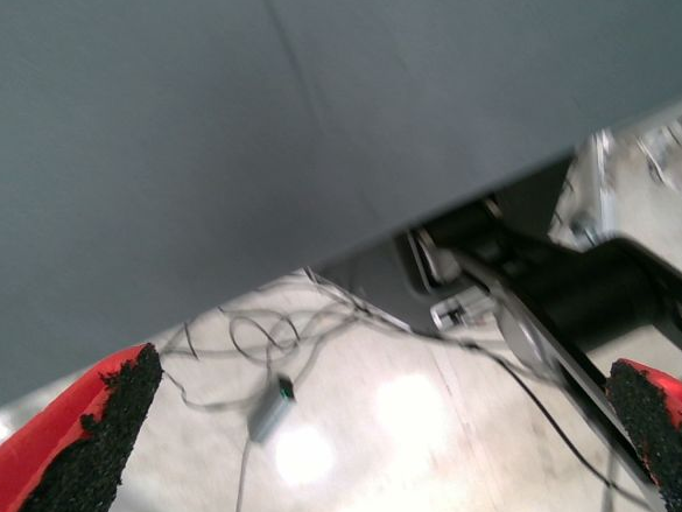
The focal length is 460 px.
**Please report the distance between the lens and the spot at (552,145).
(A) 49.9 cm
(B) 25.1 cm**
B

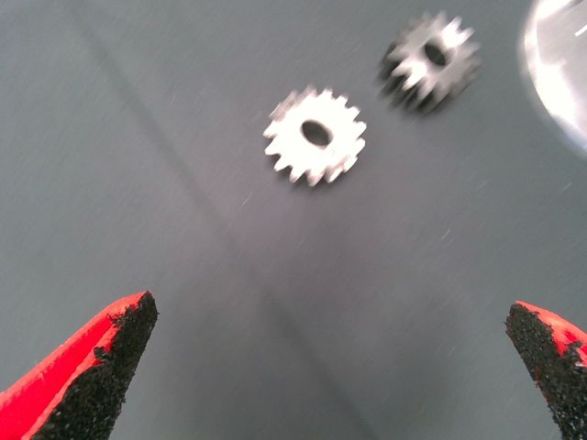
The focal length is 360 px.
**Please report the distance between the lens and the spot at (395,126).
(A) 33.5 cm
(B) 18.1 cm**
B

